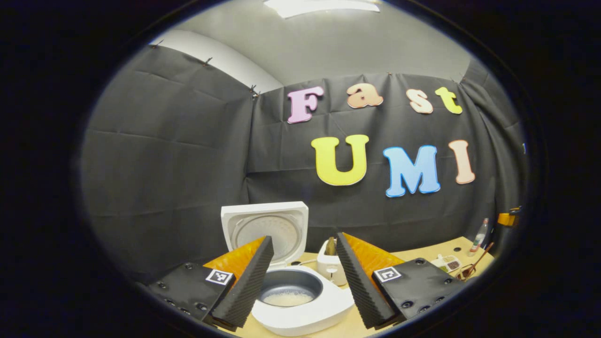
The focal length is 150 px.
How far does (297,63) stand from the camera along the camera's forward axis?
2.15 metres

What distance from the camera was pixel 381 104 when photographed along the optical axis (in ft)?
2.56

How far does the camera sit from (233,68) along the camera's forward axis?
65.40 inches

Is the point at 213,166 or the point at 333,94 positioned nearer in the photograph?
the point at 213,166

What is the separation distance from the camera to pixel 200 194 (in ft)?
2.37

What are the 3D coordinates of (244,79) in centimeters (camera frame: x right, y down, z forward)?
(-92.8, -172.1, 191.6)

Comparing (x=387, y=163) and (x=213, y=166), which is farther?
(x=213, y=166)

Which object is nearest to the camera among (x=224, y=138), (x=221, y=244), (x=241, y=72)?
(x=221, y=244)

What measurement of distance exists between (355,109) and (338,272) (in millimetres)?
1003

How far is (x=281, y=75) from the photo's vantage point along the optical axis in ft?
8.33

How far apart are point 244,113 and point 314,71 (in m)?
2.19

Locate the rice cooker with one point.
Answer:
(300,300)

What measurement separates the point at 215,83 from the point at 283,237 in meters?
1.23

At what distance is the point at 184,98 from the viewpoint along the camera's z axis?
606 millimetres

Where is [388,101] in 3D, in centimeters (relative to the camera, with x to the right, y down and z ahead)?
(57.2, -51.9, 76.3)

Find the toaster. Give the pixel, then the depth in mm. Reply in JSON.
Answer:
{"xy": [331, 267], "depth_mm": 432}

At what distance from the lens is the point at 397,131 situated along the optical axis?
2.373 ft

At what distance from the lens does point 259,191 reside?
3.345ft

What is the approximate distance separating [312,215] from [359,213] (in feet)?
0.92
